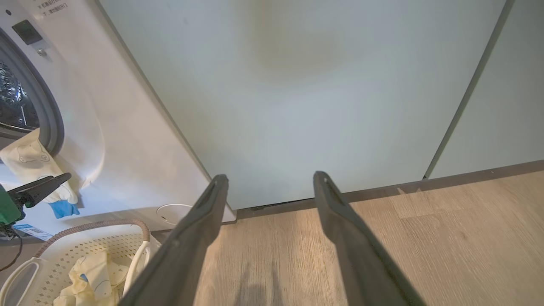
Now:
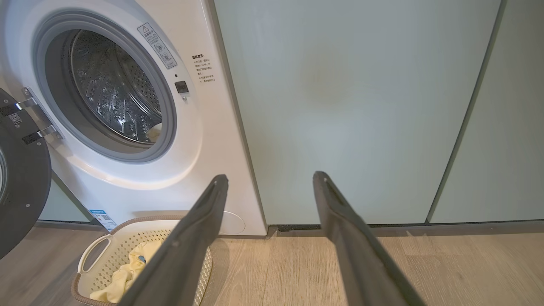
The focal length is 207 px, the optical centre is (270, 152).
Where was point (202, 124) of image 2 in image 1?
[85, 93]
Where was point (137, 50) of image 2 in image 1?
out of view
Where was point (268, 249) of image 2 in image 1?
[240, 235]
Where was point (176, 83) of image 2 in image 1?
[15, 27]
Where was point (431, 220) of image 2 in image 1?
[429, 176]
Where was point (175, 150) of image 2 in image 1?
[73, 138]
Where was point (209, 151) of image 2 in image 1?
[117, 133]
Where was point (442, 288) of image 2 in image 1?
[444, 253]
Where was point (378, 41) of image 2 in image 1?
out of view
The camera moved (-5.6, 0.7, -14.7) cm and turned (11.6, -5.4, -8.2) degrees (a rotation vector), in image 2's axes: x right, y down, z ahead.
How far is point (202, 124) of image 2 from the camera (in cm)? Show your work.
Match in image 1: (85, 93)
Lens distortion: too large to triangulate
Estimated depth: about 43.2 cm
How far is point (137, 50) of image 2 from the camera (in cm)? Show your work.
Match in image 1: out of view, so can't triangulate
Estimated depth: about 37.5 cm
